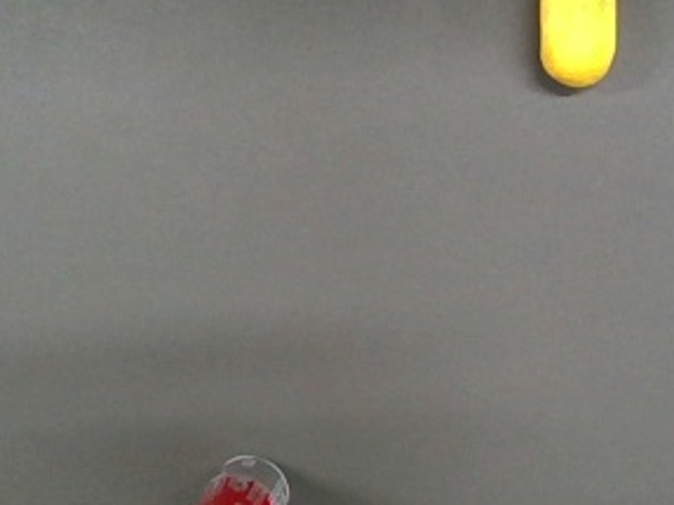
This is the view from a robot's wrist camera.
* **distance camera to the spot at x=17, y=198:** 608 millimeters
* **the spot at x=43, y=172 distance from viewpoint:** 603 millimeters
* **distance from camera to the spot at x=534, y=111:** 552 millimeters
